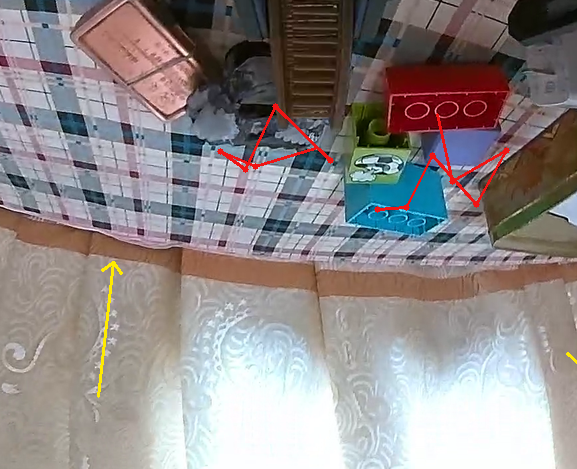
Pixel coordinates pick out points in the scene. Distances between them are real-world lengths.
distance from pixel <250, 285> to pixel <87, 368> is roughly 19.4 cm
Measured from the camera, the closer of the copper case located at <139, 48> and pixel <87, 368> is the copper case located at <139, 48>.
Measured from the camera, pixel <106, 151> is 27.2 cm away.
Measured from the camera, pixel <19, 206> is 37.2 cm away.
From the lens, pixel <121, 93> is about 21.5 cm away.
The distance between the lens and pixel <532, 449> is 37.4 cm.
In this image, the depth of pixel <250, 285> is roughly 43.2 cm.
